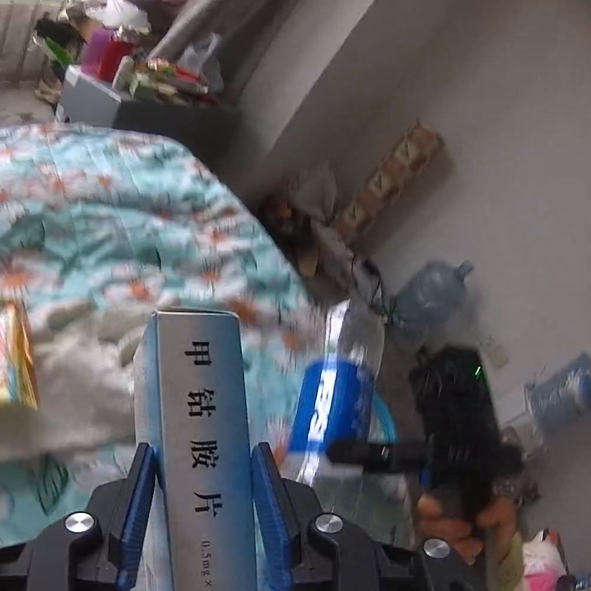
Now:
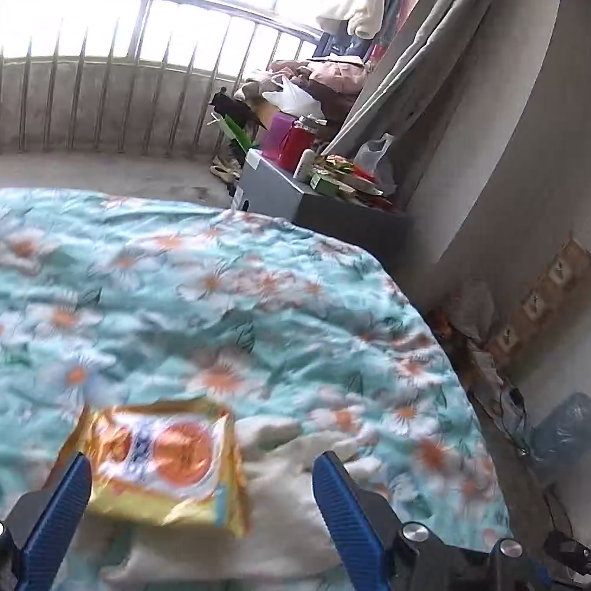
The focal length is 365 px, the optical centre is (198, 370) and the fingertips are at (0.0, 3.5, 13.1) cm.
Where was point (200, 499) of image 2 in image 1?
out of view
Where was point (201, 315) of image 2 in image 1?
out of view
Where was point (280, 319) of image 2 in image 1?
[69, 214]
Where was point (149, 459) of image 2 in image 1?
out of view
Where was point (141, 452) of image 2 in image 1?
out of view
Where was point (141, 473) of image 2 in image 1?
out of view
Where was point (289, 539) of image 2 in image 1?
[93, 406]
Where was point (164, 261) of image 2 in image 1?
out of view
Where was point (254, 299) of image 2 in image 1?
[43, 201]
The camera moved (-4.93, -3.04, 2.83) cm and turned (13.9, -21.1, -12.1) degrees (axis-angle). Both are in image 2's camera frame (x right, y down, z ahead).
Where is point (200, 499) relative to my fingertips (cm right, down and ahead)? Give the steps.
Match in image 1: out of view, so can't triangulate
Depth ~ 18.9 cm
Right of the camera ~ 0.1 cm
Down from the camera ~ 7.0 cm
From the fingertips = (right, down, depth) - fingertips = (0.1, 7.0, 18.9) - (0.0, 3.5, 13.1) = (0.1, 3.5, 5.8) cm
Between the fingers? no
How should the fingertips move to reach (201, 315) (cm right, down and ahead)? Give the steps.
Match in image 1: out of view, so can't triangulate
Depth ~ 31.0 cm
Right of the camera = (x - centre x) * depth / focal length = (201 - 198) * 31.0 / 365 = 0.3 cm
Down from the camera = (y - centre y) * depth / focal length = (315 - 370) * 31.0 / 365 = -4.7 cm
From the fingertips = (right, down, depth) - fingertips = (0.3, -4.7, 31.0) - (0.0, 3.5, 13.1) = (0.3, -8.2, 17.9) cm
Between the fingers? no
